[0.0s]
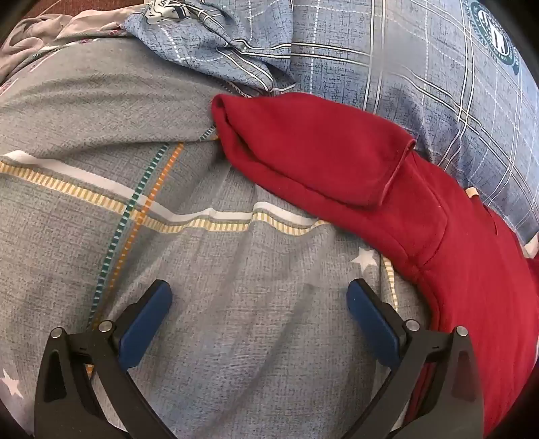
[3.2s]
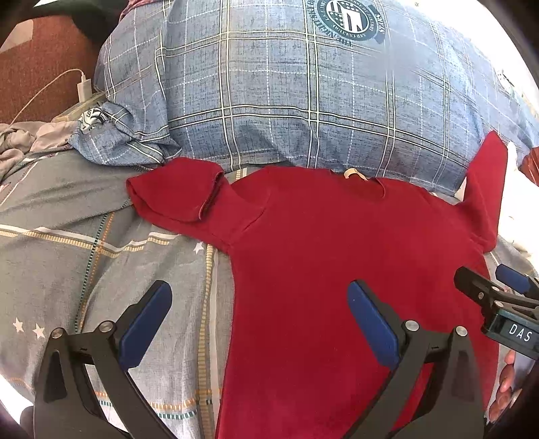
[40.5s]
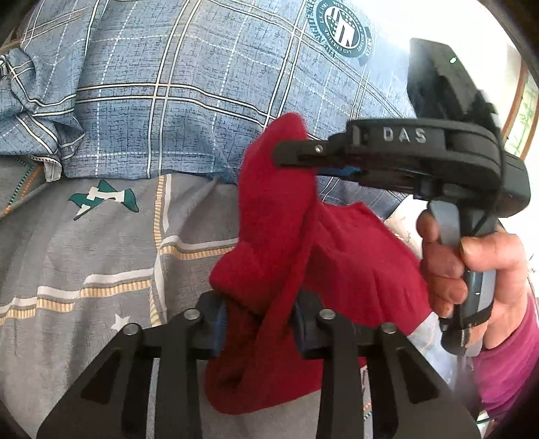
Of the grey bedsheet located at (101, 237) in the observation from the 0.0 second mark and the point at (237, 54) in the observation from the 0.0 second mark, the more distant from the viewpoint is the point at (237, 54) in the observation from the 0.0 second mark.
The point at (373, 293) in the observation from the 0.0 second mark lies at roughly 8.7 cm from the camera.
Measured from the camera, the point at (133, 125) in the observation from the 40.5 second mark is 19.2 cm away.
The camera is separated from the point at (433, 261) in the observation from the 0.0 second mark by 9.6 cm.
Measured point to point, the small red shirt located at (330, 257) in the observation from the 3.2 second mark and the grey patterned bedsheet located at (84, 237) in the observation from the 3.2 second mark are 29.2 cm apart.
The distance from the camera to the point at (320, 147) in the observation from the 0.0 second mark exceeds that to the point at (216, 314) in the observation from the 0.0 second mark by 4.5 cm.
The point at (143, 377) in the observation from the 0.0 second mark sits 7.1 cm from the camera.
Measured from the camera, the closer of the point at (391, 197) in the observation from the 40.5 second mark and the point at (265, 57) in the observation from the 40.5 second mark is the point at (265, 57) in the observation from the 40.5 second mark.
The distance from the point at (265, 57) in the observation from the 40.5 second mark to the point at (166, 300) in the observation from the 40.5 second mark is 28.9 cm.
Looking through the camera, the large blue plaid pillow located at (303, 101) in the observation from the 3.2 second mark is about 30.0 cm away.
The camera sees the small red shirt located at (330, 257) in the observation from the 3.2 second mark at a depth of 19.9 cm.
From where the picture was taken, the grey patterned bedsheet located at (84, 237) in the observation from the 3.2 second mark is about 19.4 cm away.
